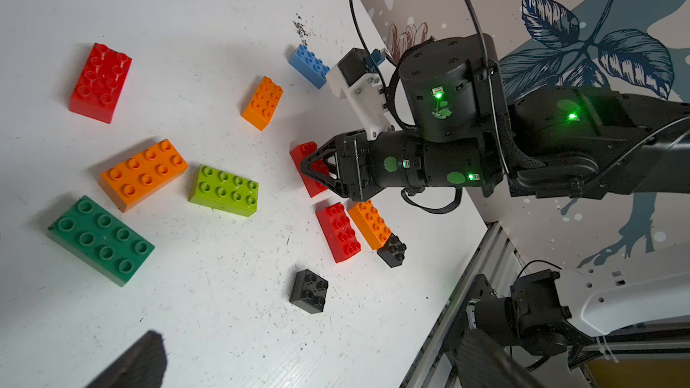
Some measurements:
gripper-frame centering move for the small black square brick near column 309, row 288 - left: 0.1 inches; down: 6.2 inches
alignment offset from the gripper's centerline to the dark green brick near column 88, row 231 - left: 6.3 inches; down: 1.9 inches
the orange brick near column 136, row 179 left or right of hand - left
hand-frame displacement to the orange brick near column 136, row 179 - left: 5.8 inches; down: 1.4 inches; forward: 6.4 inches
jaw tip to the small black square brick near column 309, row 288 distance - 9.1 inches
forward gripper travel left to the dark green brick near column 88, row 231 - 4.5 inches
